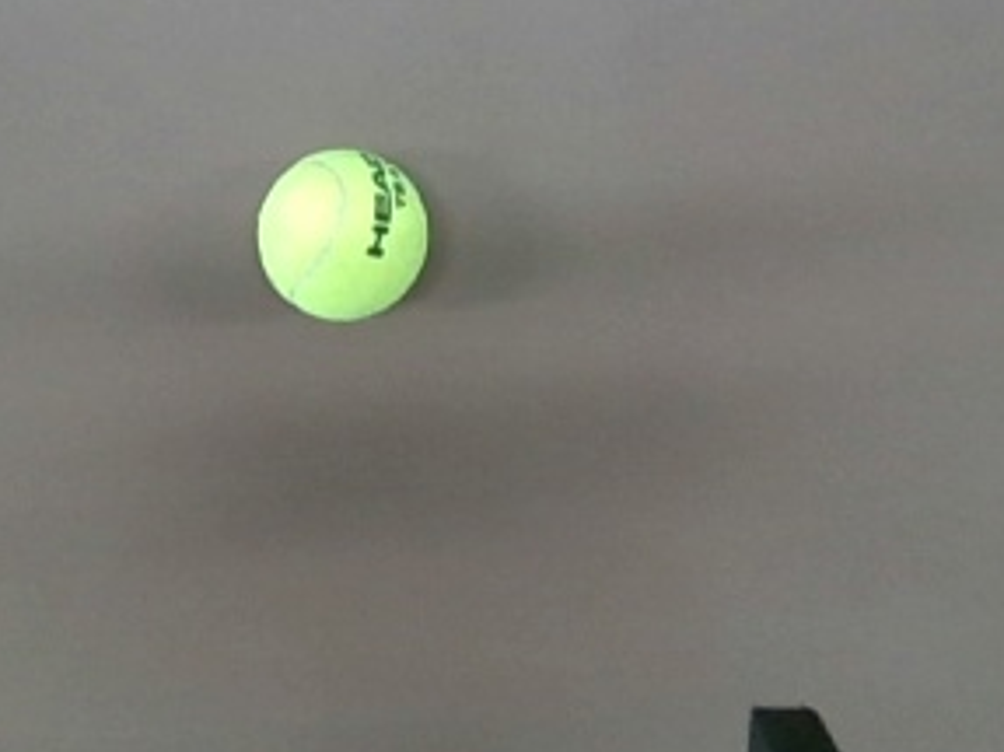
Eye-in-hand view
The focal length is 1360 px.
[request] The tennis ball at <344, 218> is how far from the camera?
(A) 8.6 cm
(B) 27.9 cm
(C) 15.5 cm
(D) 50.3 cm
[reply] D
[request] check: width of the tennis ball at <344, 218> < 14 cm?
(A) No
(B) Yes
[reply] B
